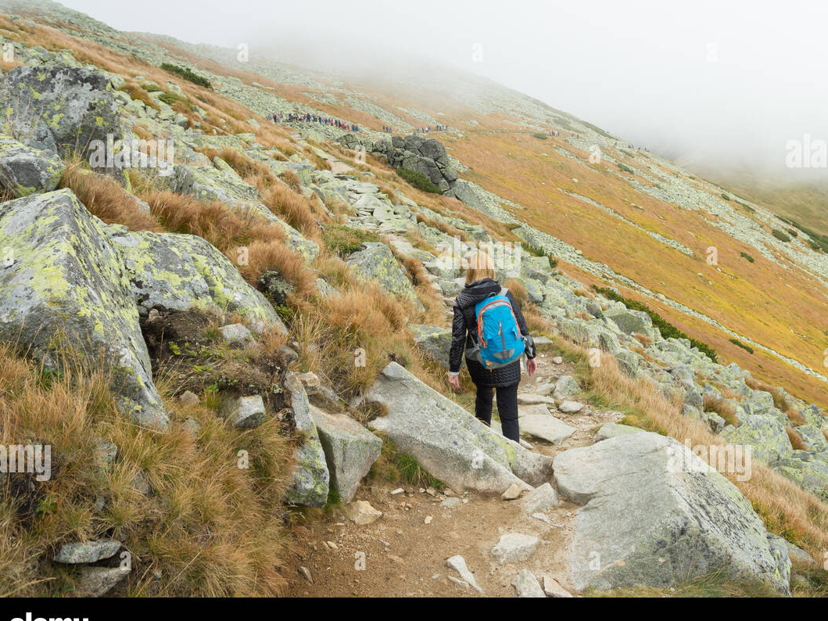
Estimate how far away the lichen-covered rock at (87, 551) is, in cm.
261.7
